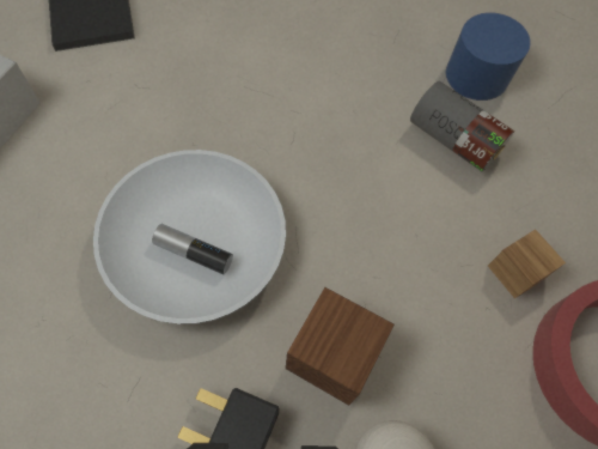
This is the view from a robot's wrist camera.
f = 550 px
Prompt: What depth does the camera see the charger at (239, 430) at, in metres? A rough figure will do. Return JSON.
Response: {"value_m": 0.28}

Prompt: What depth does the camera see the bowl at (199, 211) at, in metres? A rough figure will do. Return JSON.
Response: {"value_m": 0.36}

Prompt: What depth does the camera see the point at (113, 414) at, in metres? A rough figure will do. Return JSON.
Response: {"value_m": 0.30}

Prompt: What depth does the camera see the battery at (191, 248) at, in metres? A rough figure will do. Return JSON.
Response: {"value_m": 0.33}

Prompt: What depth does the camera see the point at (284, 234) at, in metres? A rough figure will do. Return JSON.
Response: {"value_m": 0.33}

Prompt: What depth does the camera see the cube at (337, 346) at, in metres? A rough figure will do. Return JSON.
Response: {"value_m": 0.28}

